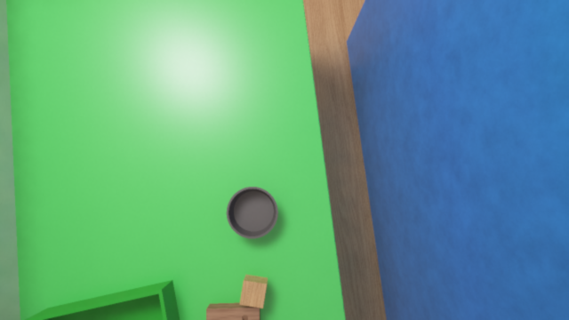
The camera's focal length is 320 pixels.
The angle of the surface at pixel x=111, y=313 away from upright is 90°.
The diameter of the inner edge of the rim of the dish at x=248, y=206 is 4.3 inches.
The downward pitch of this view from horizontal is 85°.
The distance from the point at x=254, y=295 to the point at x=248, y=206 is 7.9 inches.
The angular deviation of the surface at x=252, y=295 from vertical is 90°.
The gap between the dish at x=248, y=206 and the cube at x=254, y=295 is 3.6 inches.
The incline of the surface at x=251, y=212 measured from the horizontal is 0°.
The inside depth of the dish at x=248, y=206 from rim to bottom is 1.6 inches.
